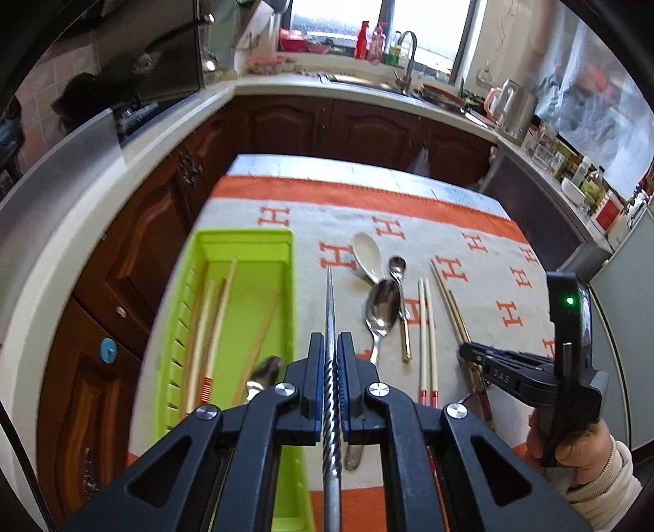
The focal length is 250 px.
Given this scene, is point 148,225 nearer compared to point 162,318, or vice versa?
point 162,318

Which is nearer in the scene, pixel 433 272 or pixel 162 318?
pixel 162 318

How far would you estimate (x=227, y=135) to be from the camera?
733 millimetres

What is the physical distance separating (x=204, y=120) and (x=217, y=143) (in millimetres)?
165

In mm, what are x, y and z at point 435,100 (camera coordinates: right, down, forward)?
(512, -831, 878)

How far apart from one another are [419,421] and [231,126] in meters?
0.978

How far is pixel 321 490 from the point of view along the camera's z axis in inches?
6.33

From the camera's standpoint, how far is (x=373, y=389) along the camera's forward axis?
8.0 centimetres

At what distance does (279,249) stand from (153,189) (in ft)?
0.986

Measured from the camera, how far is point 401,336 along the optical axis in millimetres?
268

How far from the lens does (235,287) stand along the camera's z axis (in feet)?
0.901

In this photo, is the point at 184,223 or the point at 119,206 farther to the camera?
the point at 184,223

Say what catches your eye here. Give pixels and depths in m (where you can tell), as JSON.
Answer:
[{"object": "twisted-handle metal chopstick", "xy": [330, 311]}, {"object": "green slotted tray", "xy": [245, 245], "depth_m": 0.284}]

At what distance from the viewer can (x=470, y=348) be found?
0.783 ft

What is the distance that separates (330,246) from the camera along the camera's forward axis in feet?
1.111

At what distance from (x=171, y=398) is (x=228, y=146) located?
853mm

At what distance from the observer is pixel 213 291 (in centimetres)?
26.5

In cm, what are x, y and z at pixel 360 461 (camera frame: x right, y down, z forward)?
(3.1, 16.5, 18.2)
